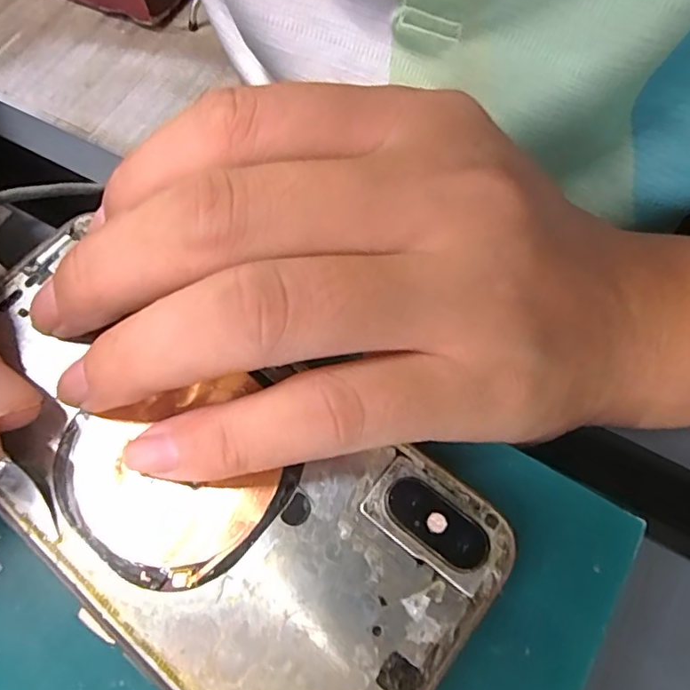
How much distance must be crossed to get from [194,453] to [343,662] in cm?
5.0

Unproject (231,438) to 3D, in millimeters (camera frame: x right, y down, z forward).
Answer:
(-23, 19, 106)

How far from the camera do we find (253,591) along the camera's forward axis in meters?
0.11

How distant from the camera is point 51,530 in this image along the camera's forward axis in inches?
4.43

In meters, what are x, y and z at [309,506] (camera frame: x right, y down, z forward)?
(-0.008, 0.035, 0.114)

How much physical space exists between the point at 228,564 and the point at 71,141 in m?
0.26

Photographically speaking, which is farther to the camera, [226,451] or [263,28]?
[263,28]

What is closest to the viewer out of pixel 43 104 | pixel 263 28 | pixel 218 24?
pixel 263 28

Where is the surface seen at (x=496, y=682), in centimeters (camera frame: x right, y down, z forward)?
(3.0, 6.8, 10.6)

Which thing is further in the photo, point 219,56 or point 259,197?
point 219,56

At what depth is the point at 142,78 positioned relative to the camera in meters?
1.19

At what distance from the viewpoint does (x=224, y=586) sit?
0.353 feet

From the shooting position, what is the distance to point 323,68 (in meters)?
0.26

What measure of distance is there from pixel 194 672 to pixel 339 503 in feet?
0.14

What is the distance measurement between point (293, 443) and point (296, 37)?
8.75 inches

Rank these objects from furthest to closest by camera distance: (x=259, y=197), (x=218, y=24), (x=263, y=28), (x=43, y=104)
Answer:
1. (x=43, y=104)
2. (x=218, y=24)
3. (x=263, y=28)
4. (x=259, y=197)

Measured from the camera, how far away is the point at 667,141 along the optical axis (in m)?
0.23

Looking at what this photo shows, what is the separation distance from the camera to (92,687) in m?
0.11

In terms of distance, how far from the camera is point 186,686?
101 millimetres

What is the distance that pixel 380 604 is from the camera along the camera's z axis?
0.11 metres

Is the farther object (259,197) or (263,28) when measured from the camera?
(263,28)

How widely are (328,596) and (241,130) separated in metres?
0.10

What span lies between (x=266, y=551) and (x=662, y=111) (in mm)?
229
